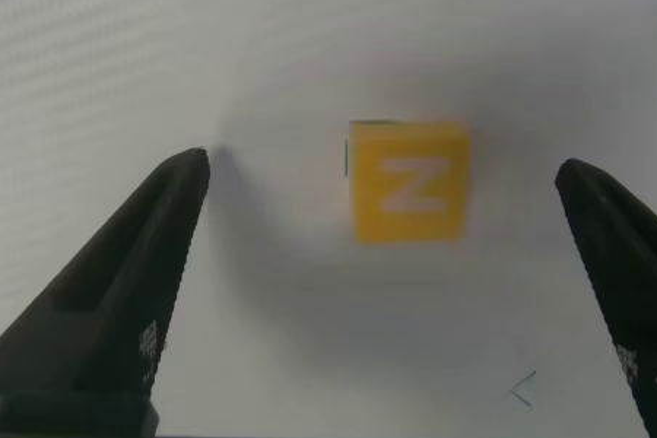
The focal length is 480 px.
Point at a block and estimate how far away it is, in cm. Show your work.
Position in the image: (409, 156)
Endpoints: (408, 123), (408, 240)
Span in the image = 240 - 123 = 117 px
Actual span ≈ 3.0 cm
Depth = focal length · actual span / span in the image = 480 · 3.0 / 117 = 12.3 cm
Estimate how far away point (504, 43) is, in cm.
12.2
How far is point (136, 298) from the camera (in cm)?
8.4
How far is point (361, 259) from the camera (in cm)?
14.5
